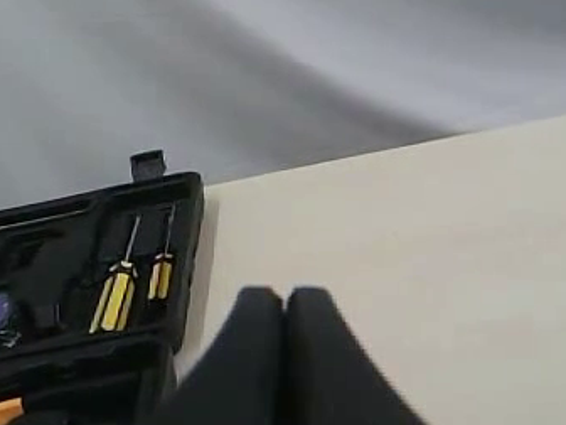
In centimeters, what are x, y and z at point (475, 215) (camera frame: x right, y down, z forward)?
(13.1, 0.1, 56.9)

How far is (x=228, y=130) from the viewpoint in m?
1.048

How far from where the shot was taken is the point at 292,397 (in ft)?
0.315

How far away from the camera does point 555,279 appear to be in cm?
48.8

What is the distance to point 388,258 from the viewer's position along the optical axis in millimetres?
545

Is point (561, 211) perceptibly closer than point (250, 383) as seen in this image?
No

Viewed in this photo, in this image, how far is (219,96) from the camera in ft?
3.371

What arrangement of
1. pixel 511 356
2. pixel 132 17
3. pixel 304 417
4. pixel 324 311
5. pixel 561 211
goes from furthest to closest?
pixel 132 17 → pixel 561 211 → pixel 511 356 → pixel 324 311 → pixel 304 417

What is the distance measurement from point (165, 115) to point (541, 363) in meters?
0.706

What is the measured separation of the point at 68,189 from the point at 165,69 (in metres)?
0.224

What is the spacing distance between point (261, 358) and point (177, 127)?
3.208ft

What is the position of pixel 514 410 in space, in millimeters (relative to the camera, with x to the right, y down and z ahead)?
(109, 92, 406)

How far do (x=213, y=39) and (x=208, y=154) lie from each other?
155 mm

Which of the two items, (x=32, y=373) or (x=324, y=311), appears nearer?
(x=324, y=311)

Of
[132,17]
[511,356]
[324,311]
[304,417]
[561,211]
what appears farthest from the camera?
[132,17]

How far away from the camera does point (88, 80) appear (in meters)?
1.036

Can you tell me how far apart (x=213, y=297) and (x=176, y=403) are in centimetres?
46.6

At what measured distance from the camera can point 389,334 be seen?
1.559 ft

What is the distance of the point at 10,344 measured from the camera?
0.508 m

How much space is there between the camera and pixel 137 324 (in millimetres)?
510

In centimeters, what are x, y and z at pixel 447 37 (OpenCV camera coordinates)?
(18.9, -20.1, 94.9)

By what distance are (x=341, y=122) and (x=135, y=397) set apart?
628mm
